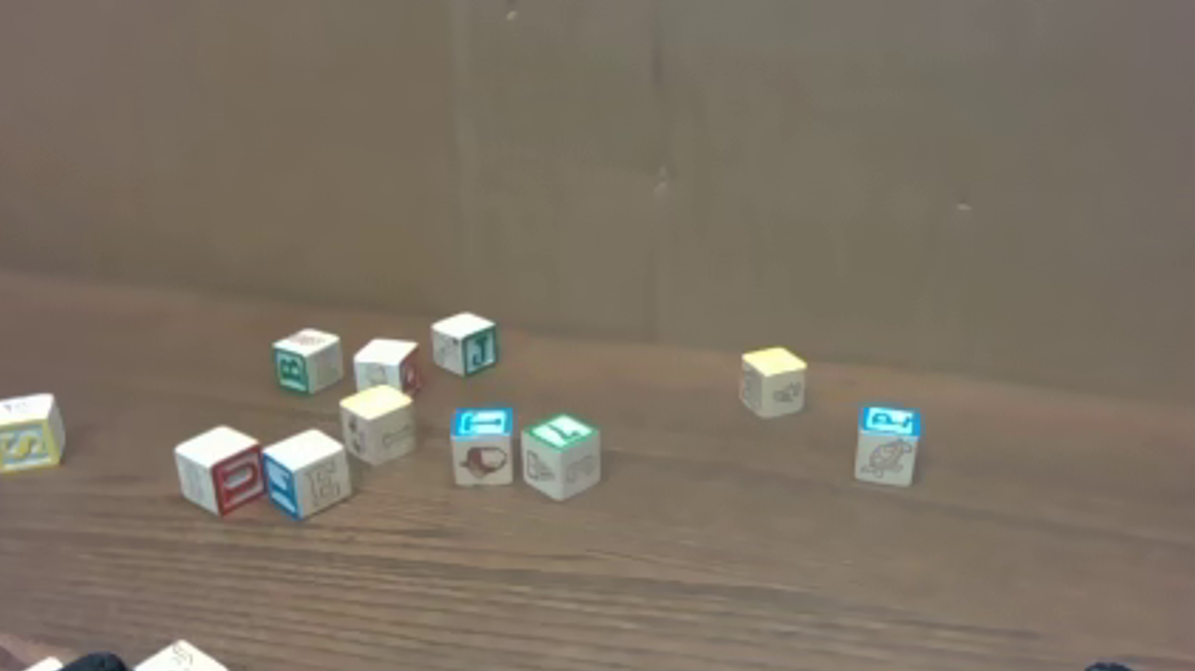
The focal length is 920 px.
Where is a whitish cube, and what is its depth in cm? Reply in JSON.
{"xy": [559, 443], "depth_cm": 45.8}
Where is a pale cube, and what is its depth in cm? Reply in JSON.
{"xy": [378, 411], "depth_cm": 49.3}
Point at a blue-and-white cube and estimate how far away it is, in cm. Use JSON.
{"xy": [887, 426], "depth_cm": 46.9}
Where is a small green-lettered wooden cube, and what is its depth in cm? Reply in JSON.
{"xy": [307, 355], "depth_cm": 56.4}
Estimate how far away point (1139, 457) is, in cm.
50.5
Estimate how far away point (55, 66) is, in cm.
72.8
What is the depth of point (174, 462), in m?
0.503
